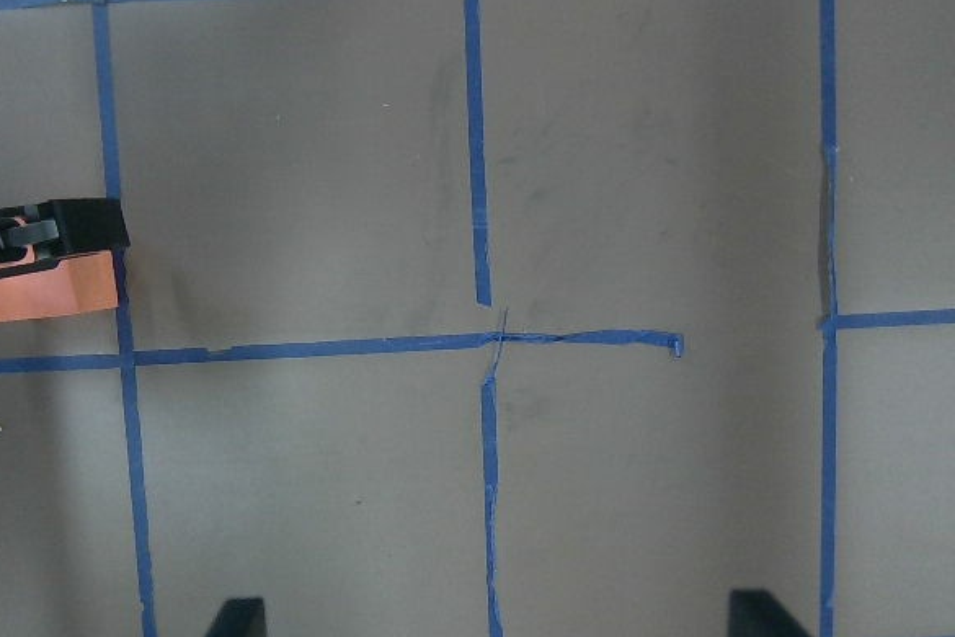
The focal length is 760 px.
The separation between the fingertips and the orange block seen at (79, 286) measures 378 millimetres.
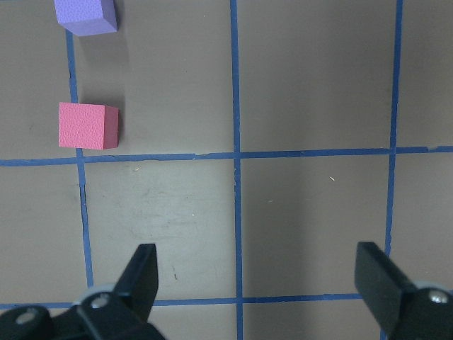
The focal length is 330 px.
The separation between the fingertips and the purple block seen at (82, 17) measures 401 millimetres.
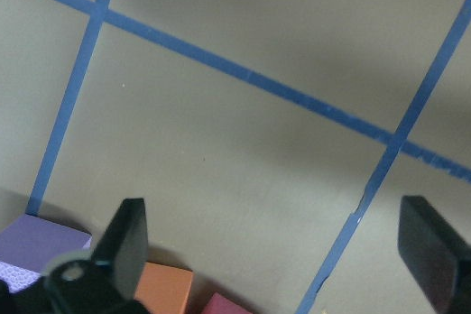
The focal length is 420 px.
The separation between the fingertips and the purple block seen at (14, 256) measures 225 millimetres.
